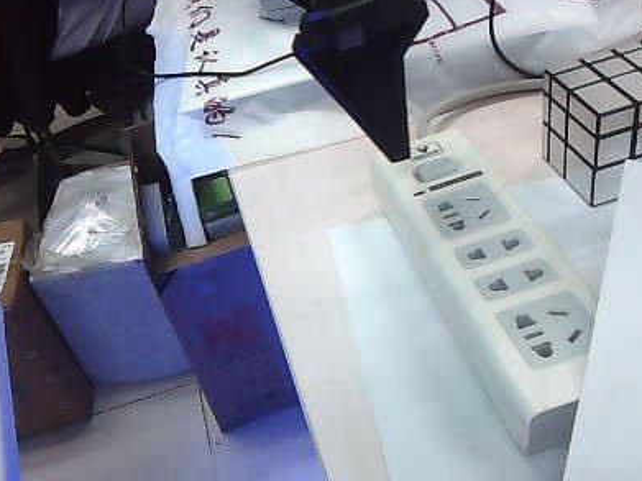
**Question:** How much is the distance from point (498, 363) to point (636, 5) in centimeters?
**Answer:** approx 31.2 centimeters

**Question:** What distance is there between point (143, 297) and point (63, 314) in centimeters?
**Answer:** Looks like 14.5 centimeters.

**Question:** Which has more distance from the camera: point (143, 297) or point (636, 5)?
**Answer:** Point (143, 297) is further away.

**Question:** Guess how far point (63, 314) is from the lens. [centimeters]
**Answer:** Roughly 128.1 centimeters.

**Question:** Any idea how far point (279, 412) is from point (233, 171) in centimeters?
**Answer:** Somewhere around 85.2 centimeters.

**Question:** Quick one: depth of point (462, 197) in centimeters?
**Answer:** Roughly 37.6 centimeters from the viewpoint.

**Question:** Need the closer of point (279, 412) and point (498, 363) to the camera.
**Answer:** Point (498, 363).

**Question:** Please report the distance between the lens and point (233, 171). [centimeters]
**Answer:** It's roughly 49.9 centimeters from the lens.

